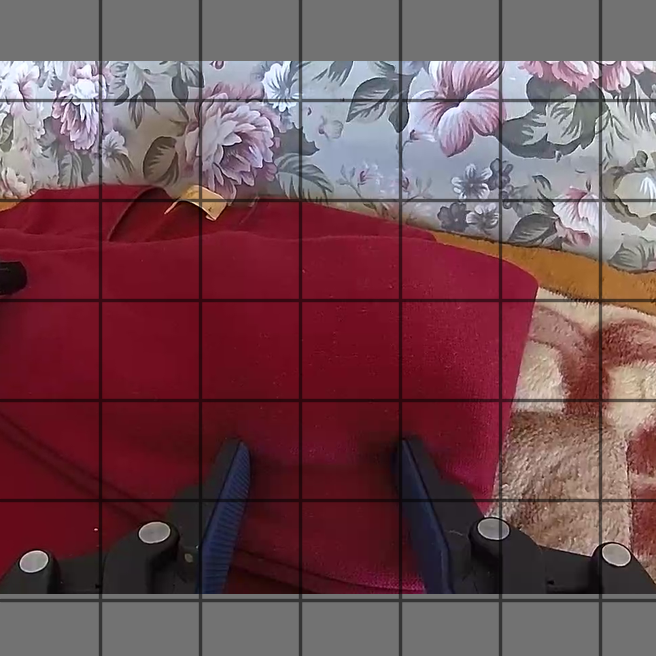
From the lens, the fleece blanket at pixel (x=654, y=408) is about 5.1 inches away.
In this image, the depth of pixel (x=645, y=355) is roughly 5.9 inches.
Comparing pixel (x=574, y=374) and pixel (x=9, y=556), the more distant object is pixel (x=574, y=374).
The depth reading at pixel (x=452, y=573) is 2.6 inches.
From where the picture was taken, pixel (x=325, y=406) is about 4.8 inches away.
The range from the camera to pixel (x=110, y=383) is 5.2 inches.
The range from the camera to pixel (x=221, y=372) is 5.2 inches.
